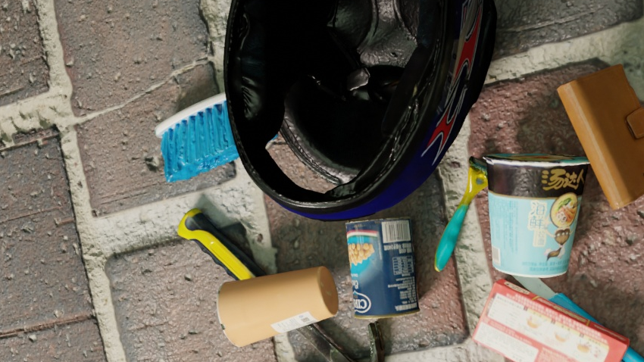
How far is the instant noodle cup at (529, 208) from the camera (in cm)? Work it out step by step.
Opposite edges: (535, 154), (535, 277)
Real span across the view ≈ 12.9 cm
Apparent span = 277 - 154 = 123 px
Focal length ≈ 700 px
Distance = focal length · real span / apparent span = 700 · 12.9 / 123 = 73.4 cm
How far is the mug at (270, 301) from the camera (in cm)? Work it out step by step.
Opposite edges: (218, 317), (338, 296)
Real span across the view ≈ 14.0 cm
Apparent span = √((338 - 218)² + (317 - 296)²) = 122 px
Distance = focal length · real span / apparent span = 700 · 14.0 / 122 = 80.3 cm
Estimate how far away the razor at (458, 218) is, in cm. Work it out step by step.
Opposite edges: (482, 159), (441, 270)
Real span across the view ≈ 13.3 cm
Apparent span = √((482 - 441)² + (270 - 159)²) = 118 px
Distance = focal length · real span / apparent span = 700 · 13.3 / 118 = 78.9 cm
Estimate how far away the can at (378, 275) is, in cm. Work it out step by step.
Opposite edges: (377, 219), (386, 318)
Real span across the view ≈ 11.2 cm
Apparent span = √((386 - 377)² + (318 - 219)²) = 99 px
Distance = focal length · real span / apparent span = 700 · 11.2 / 99 = 79.2 cm
